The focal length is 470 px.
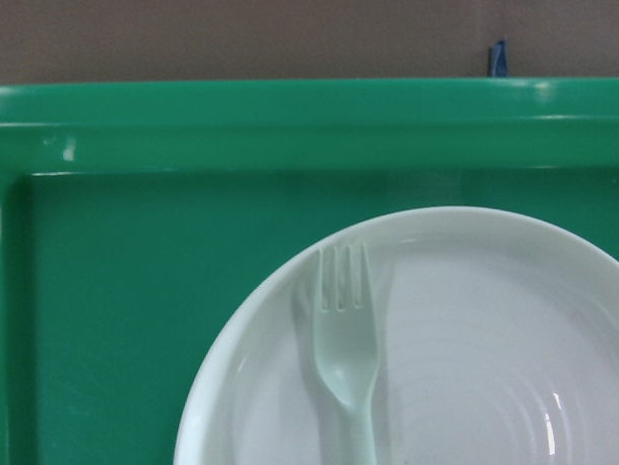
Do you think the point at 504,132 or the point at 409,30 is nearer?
the point at 504,132

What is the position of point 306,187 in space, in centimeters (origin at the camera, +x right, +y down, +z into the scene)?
(-0.1, -1.7, 17.5)

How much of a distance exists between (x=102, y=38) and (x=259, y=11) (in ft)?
0.196

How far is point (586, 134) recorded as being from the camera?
158mm

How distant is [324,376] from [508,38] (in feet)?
0.475

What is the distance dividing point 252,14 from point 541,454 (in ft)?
0.636

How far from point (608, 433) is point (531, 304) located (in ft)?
0.178

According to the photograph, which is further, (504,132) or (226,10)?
(226,10)

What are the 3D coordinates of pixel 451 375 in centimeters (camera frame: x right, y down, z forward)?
(5.2, 5.2, 16.9)

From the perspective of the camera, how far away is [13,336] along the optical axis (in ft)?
0.563

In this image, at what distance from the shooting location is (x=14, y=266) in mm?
172

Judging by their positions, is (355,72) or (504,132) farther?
(355,72)

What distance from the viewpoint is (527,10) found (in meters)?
0.179

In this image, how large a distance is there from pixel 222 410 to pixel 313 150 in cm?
9.6

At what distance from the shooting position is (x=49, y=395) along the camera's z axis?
0.567 feet

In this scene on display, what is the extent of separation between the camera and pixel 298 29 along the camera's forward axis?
6.99 inches

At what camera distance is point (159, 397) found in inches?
6.86

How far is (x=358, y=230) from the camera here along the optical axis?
0.507 ft

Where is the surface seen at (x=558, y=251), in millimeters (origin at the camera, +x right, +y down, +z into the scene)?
(86, 6, 161)

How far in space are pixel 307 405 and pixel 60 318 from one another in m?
0.097

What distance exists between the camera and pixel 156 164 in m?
0.171
